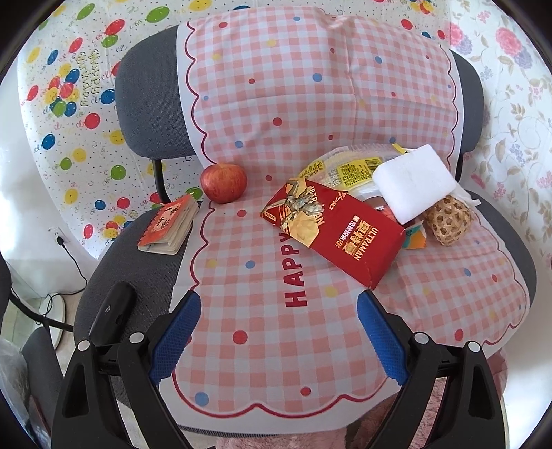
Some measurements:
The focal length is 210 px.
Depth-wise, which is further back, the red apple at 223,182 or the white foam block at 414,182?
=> the red apple
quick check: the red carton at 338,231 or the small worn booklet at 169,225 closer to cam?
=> the red carton
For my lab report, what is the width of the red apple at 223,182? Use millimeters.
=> 79 millimeters
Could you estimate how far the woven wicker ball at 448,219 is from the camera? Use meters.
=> 0.222 meters
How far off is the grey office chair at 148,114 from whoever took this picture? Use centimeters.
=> 28.3 centimeters
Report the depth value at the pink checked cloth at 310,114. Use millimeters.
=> 297 millimeters
